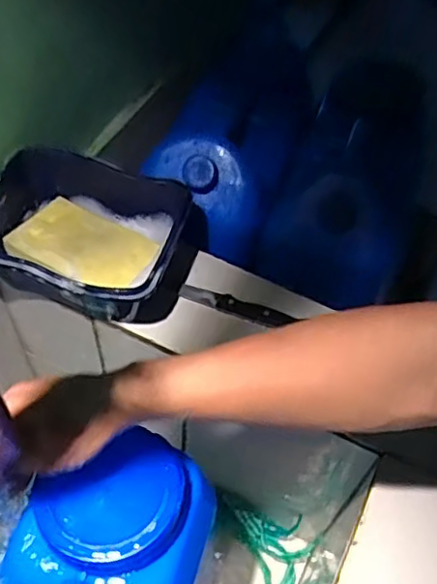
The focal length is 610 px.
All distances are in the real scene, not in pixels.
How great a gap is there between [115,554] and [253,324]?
0.287 metres

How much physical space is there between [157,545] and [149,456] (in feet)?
0.238

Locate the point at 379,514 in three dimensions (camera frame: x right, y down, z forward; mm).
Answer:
(148, 204, 544)

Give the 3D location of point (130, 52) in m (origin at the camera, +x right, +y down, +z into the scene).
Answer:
(-0.124, -0.333, 0.892)

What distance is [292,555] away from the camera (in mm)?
841

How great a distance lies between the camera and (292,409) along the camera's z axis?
0.401m

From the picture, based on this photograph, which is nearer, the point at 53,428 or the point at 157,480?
the point at 53,428

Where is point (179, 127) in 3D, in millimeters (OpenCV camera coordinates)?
(-59, -246, 950)

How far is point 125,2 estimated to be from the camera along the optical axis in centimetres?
84.1

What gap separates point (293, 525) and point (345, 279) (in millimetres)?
366

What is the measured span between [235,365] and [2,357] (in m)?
0.515

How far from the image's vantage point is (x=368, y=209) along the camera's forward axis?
76.3 centimetres

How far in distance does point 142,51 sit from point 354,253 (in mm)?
408

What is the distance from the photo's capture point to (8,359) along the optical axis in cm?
82.9

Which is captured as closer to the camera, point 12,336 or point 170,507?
point 170,507

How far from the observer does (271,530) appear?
2.817 ft

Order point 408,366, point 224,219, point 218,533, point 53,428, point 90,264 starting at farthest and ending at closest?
point 218,533 → point 224,219 → point 90,264 → point 53,428 → point 408,366

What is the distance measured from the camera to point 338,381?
0.387 m

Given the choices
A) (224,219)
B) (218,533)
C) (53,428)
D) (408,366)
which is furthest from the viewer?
(218,533)

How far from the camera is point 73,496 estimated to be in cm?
48.6

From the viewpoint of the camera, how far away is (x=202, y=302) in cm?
67.3

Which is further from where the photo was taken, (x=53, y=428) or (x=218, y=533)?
(x=218, y=533)

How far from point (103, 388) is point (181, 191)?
11.17 inches
